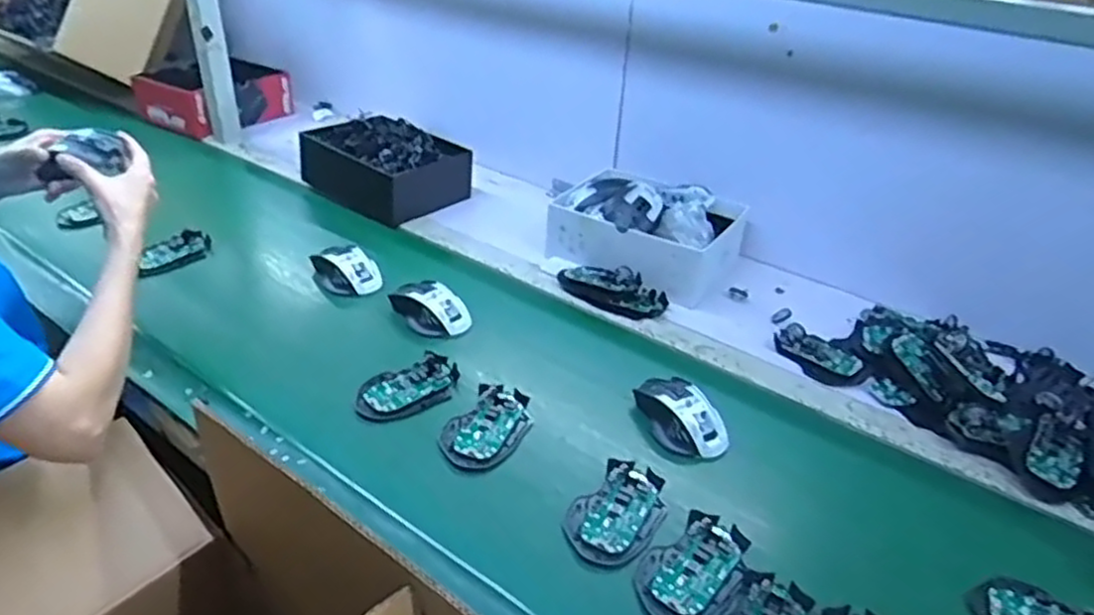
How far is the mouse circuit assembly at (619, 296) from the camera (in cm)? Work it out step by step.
Endpoints: (559, 271), (668, 306)
True size ≈ 15.2 cm
Apparent size = √((668 − 559)² + (306 − 271)²) = 114 px
Focal length ≈ 710 px
Distance from the camera = focal length × true size ÷ apparent size = 710 × 15.2 ÷ 114 = 94.7 cm
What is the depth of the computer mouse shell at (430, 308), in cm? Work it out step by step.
Endpoints: (393, 308), (467, 308)
True size ≈ 9.3 cm
Apparent size = 467 − 393 = 74 px
Distance from the camera = focal length × true size ÷ apparent size = 710 × 9.3 ÷ 74 = 89.2 cm
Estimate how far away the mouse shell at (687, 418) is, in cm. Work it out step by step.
Endpoints: (660, 377), (704, 459)
True size ≈ 9.7 cm
Apparent size = √((704 − 660)² + (459 − 377)²) = 93 px
Distance from the camera = focal length × true size ÷ apparent size = 710 × 9.7 ÷ 93 = 74.1 cm
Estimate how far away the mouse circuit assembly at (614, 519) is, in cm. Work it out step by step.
Endpoints: (653, 471), (581, 559)
True size ≈ 10.2 cm
Apparent size = √((653 − 581)² + (559 − 471)²) = 114 px
Distance from the camera = focal length × true size ÷ apparent size = 710 × 10.2 ÷ 114 = 63.5 cm
